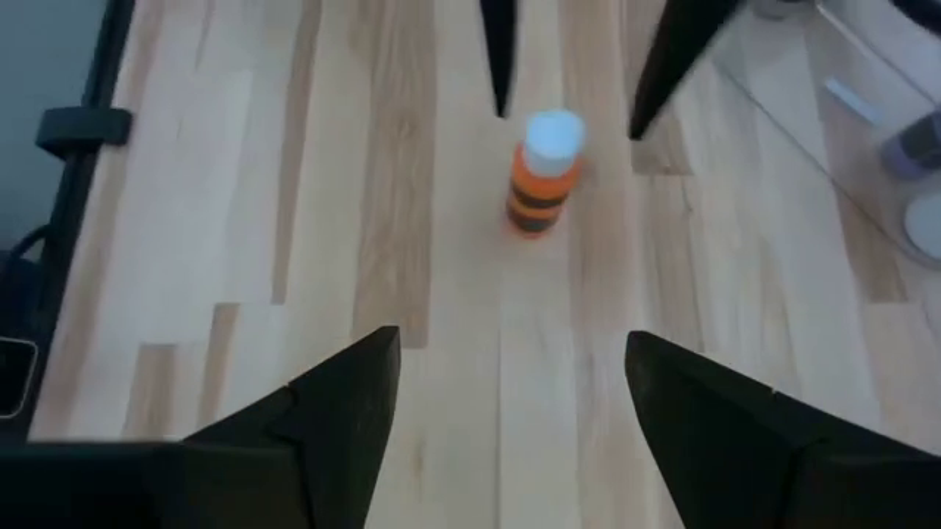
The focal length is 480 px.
Test item: indicate whether the white cap at x=553, y=141 is located left or right of the gripper.
right
Self-check: in my camera frame, up or down to aim at the white cap at x=553, y=141?
up
Range to the white cap at x=553, y=141? Give it in inches. Round it.
8
